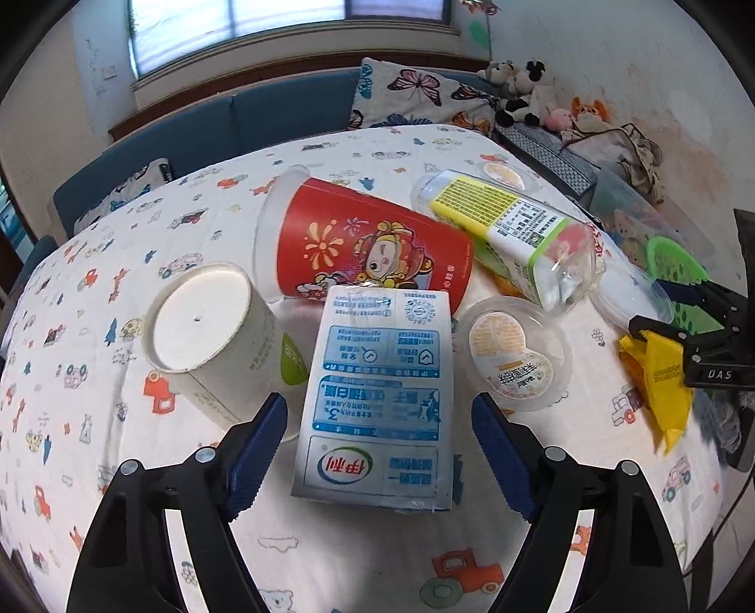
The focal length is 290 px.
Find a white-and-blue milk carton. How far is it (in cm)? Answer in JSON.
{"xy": [378, 349], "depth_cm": 13.0}
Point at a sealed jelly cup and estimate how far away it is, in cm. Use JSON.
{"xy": [515, 354], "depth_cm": 15.2}
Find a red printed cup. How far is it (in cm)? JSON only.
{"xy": [373, 241], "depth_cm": 14.3}
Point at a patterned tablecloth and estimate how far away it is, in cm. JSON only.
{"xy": [142, 245], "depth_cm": 25.5}
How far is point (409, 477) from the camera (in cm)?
10.0
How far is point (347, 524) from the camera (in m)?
0.119
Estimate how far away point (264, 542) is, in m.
0.110
